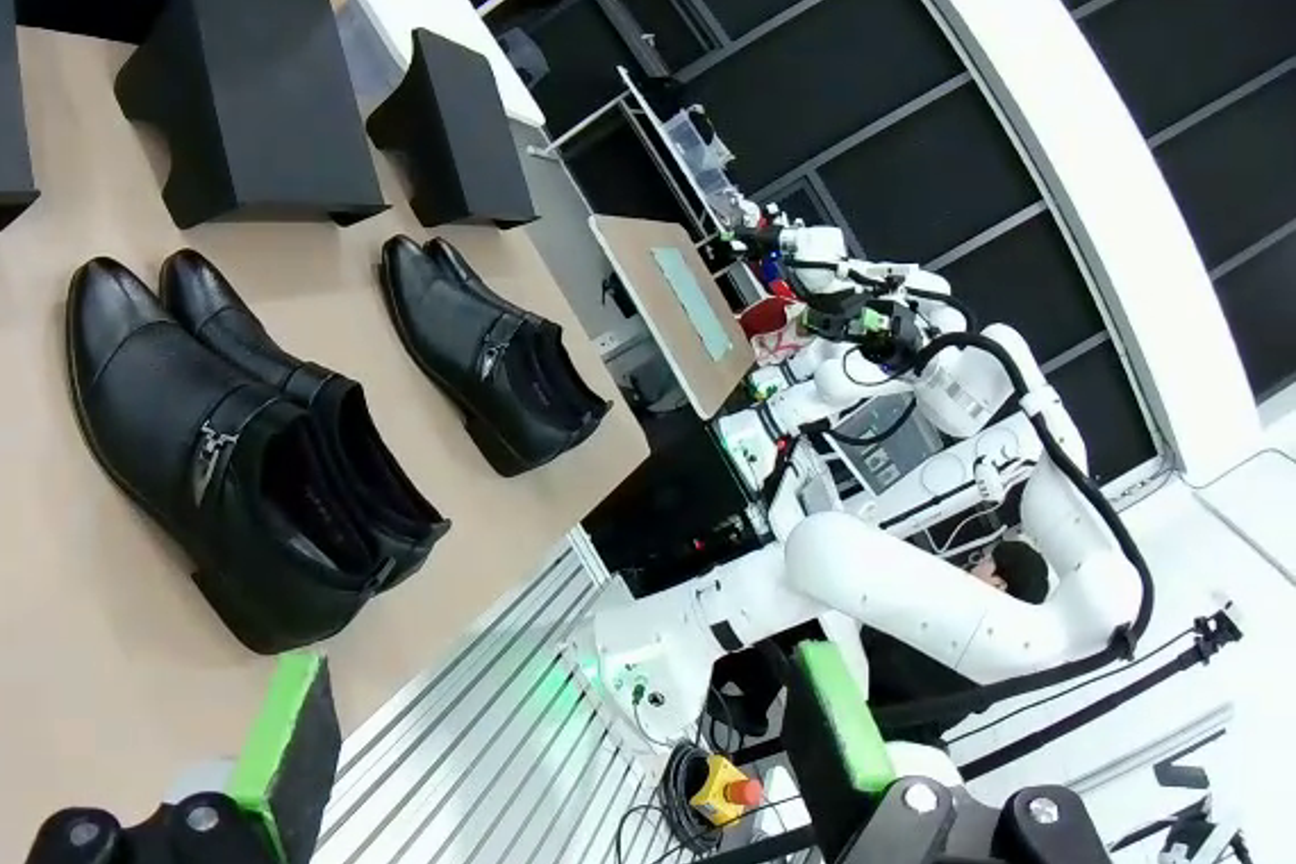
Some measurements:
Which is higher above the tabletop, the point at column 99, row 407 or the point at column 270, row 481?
point at column 270, row 481
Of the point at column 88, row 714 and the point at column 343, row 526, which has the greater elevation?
point at column 343, row 526
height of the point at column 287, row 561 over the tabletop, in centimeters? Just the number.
7.6
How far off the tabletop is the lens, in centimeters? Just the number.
38.6
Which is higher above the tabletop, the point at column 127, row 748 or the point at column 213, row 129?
point at column 213, row 129
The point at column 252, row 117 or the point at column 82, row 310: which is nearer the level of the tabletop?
point at column 82, row 310
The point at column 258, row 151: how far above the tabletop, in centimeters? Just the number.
7.3
